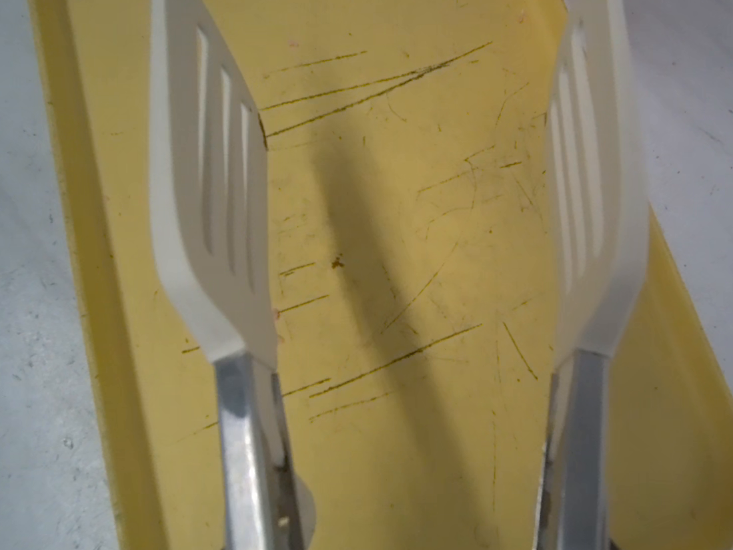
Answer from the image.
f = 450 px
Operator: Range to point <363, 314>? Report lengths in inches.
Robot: Approximately 6.9in.
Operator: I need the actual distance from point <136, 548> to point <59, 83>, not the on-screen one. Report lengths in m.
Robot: It comes to 0.161m.
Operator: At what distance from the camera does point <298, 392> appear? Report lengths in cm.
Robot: Looks like 16.5cm.
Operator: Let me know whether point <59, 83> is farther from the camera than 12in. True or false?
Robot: False.
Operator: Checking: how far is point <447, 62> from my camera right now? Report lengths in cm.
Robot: Close to 20.9cm.
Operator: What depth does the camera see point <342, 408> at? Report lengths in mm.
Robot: It's about 164mm away.
